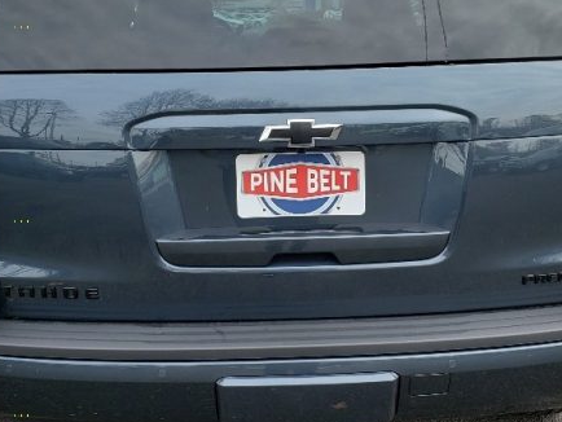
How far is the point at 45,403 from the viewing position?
1.89 m

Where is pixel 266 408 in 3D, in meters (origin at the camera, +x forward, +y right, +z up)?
(1.84, -0.04, -0.51)

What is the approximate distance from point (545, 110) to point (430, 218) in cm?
42

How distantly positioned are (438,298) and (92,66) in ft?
3.71

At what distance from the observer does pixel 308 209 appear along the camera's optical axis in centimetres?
185

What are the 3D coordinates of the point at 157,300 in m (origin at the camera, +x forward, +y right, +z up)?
(1.91, -0.34, -0.24)

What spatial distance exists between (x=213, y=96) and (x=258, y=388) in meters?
0.76

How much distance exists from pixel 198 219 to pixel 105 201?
0.25 metres

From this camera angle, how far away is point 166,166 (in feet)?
5.96

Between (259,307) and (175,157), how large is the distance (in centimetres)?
47

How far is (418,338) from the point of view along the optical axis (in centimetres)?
186

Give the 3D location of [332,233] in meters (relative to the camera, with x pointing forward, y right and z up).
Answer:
(1.88, 0.14, -0.06)

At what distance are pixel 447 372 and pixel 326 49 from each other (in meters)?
0.91

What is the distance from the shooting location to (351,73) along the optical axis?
5.96 feet

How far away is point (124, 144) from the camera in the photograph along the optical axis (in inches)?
70.9

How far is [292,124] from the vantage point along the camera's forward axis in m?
1.77

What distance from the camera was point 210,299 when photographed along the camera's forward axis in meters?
1.91

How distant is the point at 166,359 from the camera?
1828 millimetres
